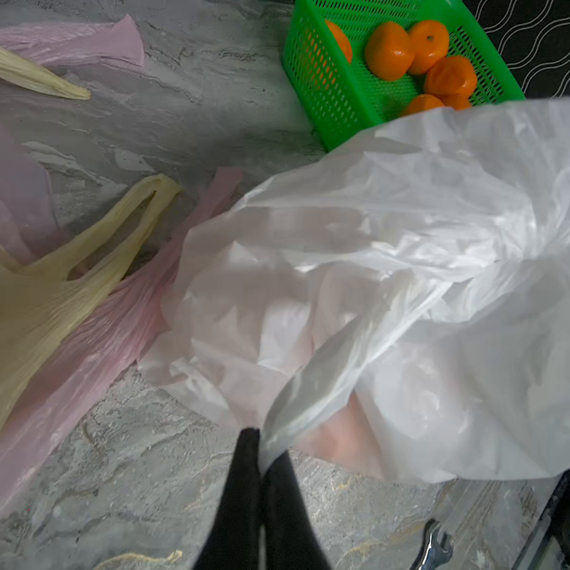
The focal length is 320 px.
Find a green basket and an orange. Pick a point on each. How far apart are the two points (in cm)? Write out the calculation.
Green basket: pixel (347, 99), depth ≈ 33.7 cm
Orange: pixel (388, 48), depth ≈ 47.9 cm
Difference across the image ≈ 17.3 cm
Depth difference = 47.9 - 33.7 = 14.2 cm
Distance = √(difference across the image² + depth difference²) = √(17.3² + 14.2²) = 22.4 cm
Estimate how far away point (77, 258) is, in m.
0.229
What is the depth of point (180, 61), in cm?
36.1
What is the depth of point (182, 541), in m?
0.218
